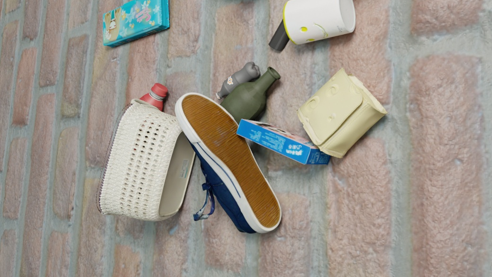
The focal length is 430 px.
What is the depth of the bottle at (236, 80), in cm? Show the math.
Edge pixels: (215, 94), (259, 68)
Real size across the line of sight ≈ 10.3 cm
Size in pixels = √((259 − 215)² + (94 − 68)²) = 51 px
Depth = focal length × real size / size in pixels = 430 × 10.3 / 51 = 86.8 cm
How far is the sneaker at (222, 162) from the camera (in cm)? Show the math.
Edge pixels: (188, 92), (263, 233)
Real size across the line of sight ≈ 29.9 cm
Size in pixels = √((263 − 188)² + (233 − 92)²) = 160 px
Depth = focal length × real size / size in pixels = 430 × 29.9 / 160 = 80.4 cm
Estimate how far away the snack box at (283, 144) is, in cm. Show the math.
Edge pixels: (239, 122), (328, 162)
Real size across the line of sight ≈ 17.6 cm
Size in pixels = √((328 − 239)² + (162 − 122)²) = 98 px
Depth = focal length × real size / size in pixels = 430 × 17.6 / 98 = 77.2 cm
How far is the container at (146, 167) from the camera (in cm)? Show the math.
Edge pixels: (156, 107), (128, 217)
Real size across the line of sight ≈ 23.8 cm
Size in pixels = √((156 − 128)² + (217 − 107)²) = 114 px
Depth = focal length × real size / size in pixels = 430 × 23.8 / 114 = 89.8 cm
